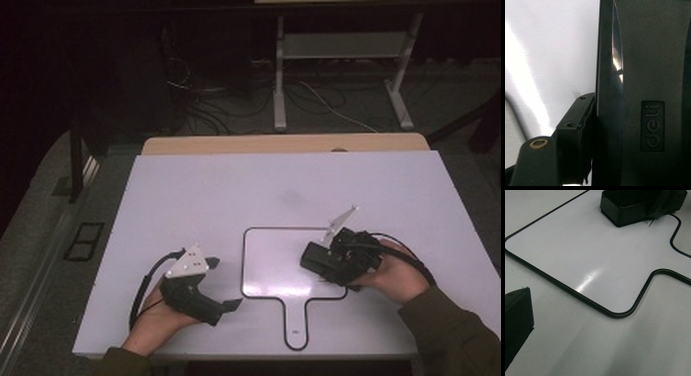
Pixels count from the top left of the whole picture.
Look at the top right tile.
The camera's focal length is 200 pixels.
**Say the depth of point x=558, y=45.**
Approximately 12.0 cm

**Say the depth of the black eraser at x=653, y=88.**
Approximately 7.4 cm

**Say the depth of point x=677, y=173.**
Approximately 6.9 cm

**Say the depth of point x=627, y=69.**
Approximately 7.6 cm

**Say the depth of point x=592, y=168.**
Approximately 7.6 cm

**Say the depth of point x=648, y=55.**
Approximately 7.6 cm

